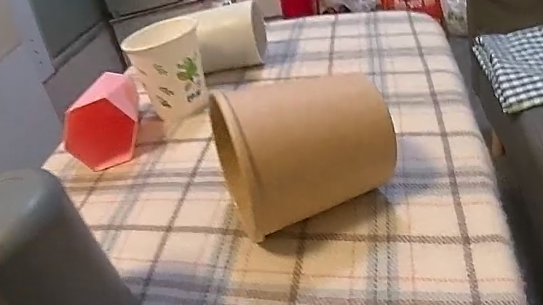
Question: is a 10 cm opening between the fingers too small for the brown paper cup at (298, 148)?
[A] No
[B] Yes
Answer: [A]

Question: For the floral white cup at (161, 53) to reach the location of the brown paper cup at (298, 148), what distances along the camera's left/right, up/down and forward/back are needed?
[A] left by 12.7 cm, then down by 10.0 cm, then back by 12.3 cm
[B] right by 12.7 cm, then up by 10.0 cm, then back by 12.3 cm
[C] left by 12.7 cm, then up by 10.0 cm, then back by 12.3 cm
[D] right by 12.7 cm, then down by 10.0 cm, then back by 12.3 cm
Answer: [D]

Question: With respect to the picture, does the floral white cup at (161, 53) head down or up to reach the pink hexagonal cup at (100, 132)?
[A] down
[B] up
Answer: [A]

Question: From where the camera sits, is the brown paper cup at (298, 148) closer or farther than the pink hexagonal cup at (100, 132)?
[A] closer
[B] farther
Answer: [A]

Question: The brown paper cup at (298, 148) is the destination. Which way should the pink hexagonal cup at (100, 132) be pushed: left or right?
[A] left
[B] right
Answer: [B]

